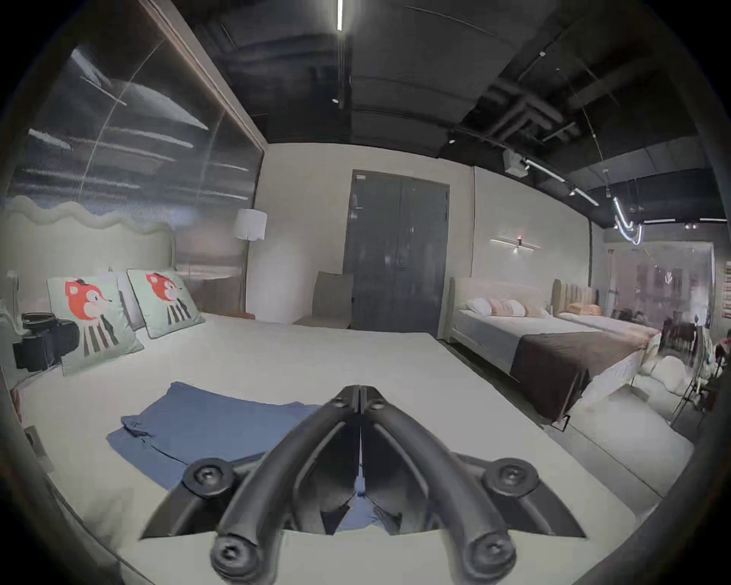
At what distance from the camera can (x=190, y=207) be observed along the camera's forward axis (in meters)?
1.426

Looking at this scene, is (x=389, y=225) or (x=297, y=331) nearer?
(x=297, y=331)

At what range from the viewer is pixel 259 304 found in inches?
108.47

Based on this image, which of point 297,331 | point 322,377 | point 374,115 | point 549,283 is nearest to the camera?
point 322,377

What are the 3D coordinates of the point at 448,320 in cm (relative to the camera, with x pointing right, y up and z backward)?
(119.7, -39.1, -297.4)

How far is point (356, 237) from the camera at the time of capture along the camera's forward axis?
2.843 metres

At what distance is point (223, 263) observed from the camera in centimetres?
215.1

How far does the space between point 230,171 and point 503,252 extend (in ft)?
13.193

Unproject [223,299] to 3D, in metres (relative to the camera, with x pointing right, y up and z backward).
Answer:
(-1.674, -0.067, -2.196)

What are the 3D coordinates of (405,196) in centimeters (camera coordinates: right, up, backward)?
(56.2, 137.7, -284.2)

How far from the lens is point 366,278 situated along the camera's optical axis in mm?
2912

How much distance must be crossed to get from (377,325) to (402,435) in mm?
2960

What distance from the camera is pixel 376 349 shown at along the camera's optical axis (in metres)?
1.022

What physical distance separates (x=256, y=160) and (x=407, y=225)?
94.46 inches

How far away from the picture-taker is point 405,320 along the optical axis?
9.946ft

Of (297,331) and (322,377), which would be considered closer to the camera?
(322,377)

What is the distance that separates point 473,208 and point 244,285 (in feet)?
11.751

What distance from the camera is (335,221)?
9.185ft

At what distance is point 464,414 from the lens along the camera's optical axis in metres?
0.515

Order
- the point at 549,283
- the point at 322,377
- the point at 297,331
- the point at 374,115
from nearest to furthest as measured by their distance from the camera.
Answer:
the point at 322,377 < the point at 297,331 < the point at 374,115 < the point at 549,283

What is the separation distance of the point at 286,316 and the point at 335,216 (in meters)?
1.506

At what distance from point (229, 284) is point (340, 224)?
1.634 meters
